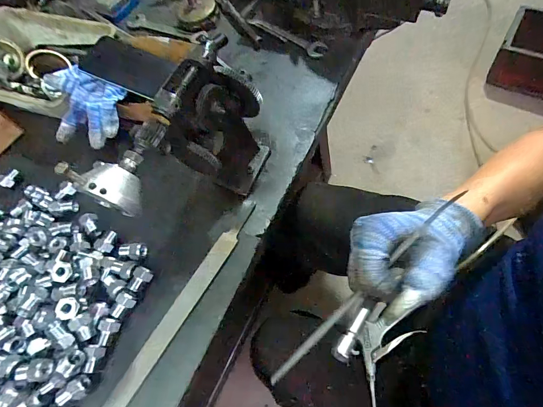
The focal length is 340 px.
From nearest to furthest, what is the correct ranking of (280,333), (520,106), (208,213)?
(208,213)
(280,333)
(520,106)

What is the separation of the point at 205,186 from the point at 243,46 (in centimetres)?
28.7

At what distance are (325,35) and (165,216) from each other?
403 millimetres

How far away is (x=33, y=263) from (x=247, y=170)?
0.282 m

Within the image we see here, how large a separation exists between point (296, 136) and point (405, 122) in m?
0.821

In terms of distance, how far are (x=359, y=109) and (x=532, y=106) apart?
1.990 feet

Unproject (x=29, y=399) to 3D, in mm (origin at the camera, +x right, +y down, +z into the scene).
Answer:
(-251, 206, 397)

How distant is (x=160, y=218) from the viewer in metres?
0.474

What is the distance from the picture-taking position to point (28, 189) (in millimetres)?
518

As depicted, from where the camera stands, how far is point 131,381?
0.398 meters

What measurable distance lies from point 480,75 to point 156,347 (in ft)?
4.278

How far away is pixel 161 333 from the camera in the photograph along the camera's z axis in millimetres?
418

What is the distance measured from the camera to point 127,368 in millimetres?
405

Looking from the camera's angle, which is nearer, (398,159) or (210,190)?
(210,190)

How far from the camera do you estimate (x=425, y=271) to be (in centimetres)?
21.6

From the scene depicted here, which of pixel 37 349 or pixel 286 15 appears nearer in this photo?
pixel 37 349

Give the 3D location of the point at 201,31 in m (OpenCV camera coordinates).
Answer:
(-0.123, -0.319, 0.634)

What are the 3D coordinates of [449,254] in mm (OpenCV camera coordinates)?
(123, 35, 221)

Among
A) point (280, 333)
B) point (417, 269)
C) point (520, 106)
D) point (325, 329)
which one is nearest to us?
point (417, 269)

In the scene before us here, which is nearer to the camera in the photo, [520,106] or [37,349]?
[37,349]

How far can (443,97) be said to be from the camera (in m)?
1.204

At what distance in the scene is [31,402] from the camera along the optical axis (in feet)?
1.299

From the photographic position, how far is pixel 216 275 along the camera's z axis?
1.430 ft
